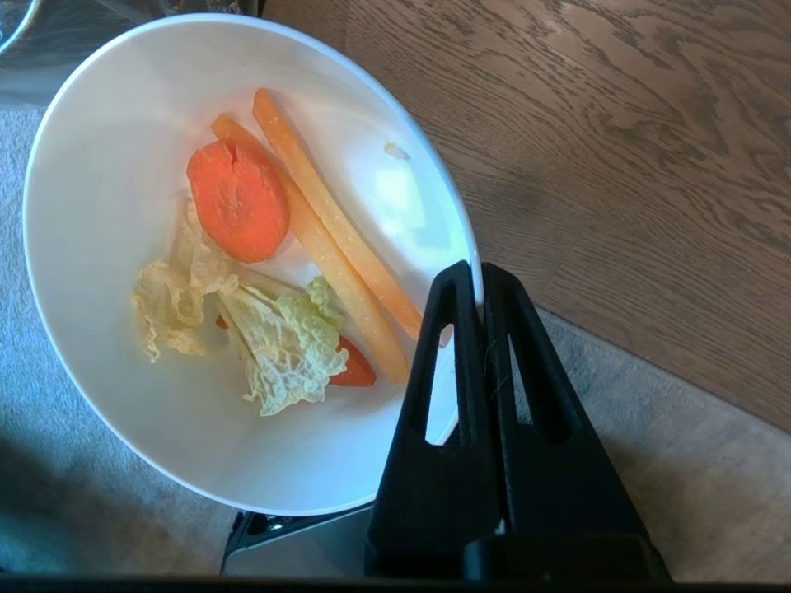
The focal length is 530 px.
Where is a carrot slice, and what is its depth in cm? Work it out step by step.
Location: (236, 186)
Opposite edges: (223, 141), (256, 260)
Size in pixels = √((256 − 223)² + (260 − 141)²) = 123 px
Actual size ≈ 3.4 cm
Depth = focal length × actual size ÷ size in pixels = 530 × 3.4 ÷ 123 = 14.7 cm
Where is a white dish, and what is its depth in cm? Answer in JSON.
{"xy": [294, 462], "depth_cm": 14.8}
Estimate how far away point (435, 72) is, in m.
0.579
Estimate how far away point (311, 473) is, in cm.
14.4
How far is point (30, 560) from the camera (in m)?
0.977
